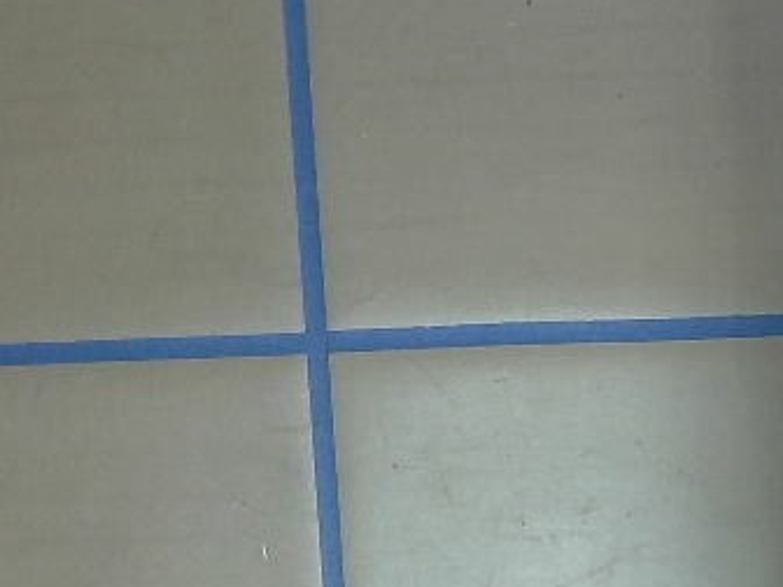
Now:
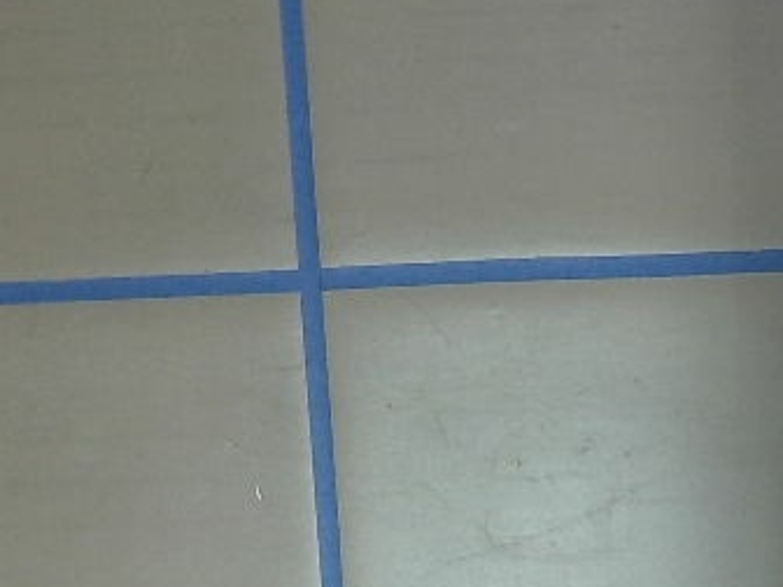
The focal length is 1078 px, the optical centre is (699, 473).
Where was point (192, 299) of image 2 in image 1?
[198, 360]
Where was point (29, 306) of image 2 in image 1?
[36, 366]
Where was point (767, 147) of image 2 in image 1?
[768, 215]
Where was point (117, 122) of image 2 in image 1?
[125, 186]
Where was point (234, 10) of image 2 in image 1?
[241, 77]
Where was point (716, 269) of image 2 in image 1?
[717, 333]
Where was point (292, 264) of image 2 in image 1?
[298, 327]
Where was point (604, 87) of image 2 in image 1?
[607, 154]
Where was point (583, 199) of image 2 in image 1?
[587, 264]
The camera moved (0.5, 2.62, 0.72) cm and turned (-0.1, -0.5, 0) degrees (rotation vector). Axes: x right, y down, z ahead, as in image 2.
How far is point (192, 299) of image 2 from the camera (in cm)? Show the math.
Match in image 1: (198, 360)
Lens distortion: small
Without the rotation = (198, 360) rotated by (0.1, 0.5, 0) degrees = (209, 359)
Shift in y = 359 - 299 = 60 px
Pixels from centre = 359 - 473 = -114 px
Depth = (focal length * move down - pixels from centre * move ahead) / shift = (1078 * 2.62 - (-114) * 0.72) / 60 = (2824.36 - (-82.08)) / 60 = 2906.44 / 60 = 48.4 cm
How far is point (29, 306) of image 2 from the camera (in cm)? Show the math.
Match in image 1: (36, 366)
Lens distortion: small
Without the rotation = (36, 366) rotated by (0.1, 0.5, 0) degrees = (49, 365)
Shift in y = 365 - 306 = 59 px
Pixels from centre = 365 - 473 = -108 px
Depth = (focal length * move down - pixels from centre * move ahead) / shift = (1078 * 2.62 - (-108) * 0.72) / 59 = (2824.36 - (-77.76)) / 59 = 2902.12 / 59 = 49.2 cm
